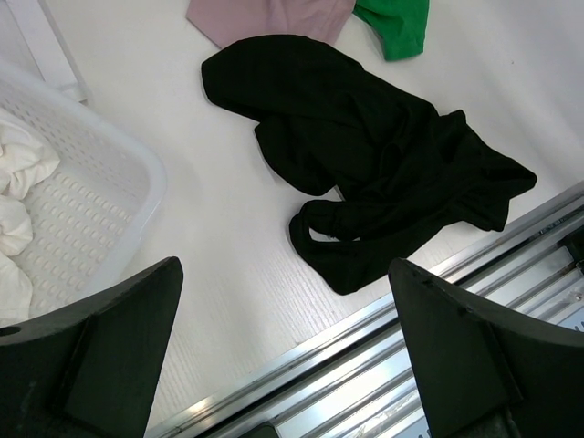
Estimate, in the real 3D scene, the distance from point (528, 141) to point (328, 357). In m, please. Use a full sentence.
The actual distance between point (528, 141) and point (328, 357) is close to 0.38 m.

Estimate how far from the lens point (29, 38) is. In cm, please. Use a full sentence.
Along the camera's viewing axis, point (29, 38) is 38 cm out.

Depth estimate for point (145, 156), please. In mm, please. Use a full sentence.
Point (145, 156) is at a depth of 281 mm.

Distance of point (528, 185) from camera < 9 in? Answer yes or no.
No

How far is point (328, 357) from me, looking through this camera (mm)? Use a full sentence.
From the viewpoint of this photo, point (328, 357) is 372 mm away.

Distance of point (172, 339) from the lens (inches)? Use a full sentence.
The distance from the camera to point (172, 339) is 14 in.

